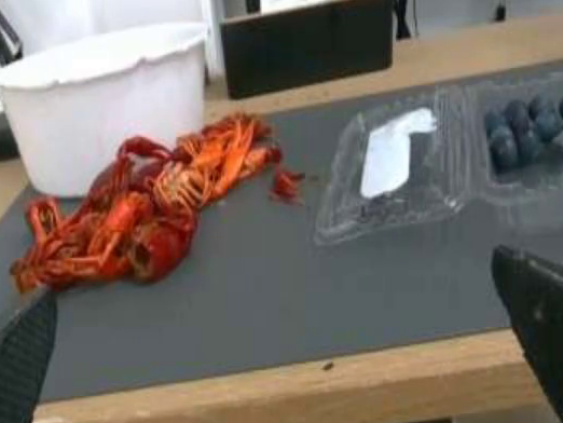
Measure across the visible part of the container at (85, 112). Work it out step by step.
Physical span ≈ 18.8 cm
Edges: (16, 142), (203, 63)
Span in pixels = √((203 - 16)² + (142 - 63)²) = 203 px
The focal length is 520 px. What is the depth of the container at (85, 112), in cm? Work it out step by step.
Distance = focal length · physical span / span in pixels = 520 · 18.8 / 203 = 48.2 cm
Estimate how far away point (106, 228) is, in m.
0.352
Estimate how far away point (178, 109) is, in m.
0.489
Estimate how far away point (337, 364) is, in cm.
26.3
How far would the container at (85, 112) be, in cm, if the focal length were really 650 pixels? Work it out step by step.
Distance = focal length · physical span / span in pixels = 650 · 18.8 / 203 = 60.2 cm
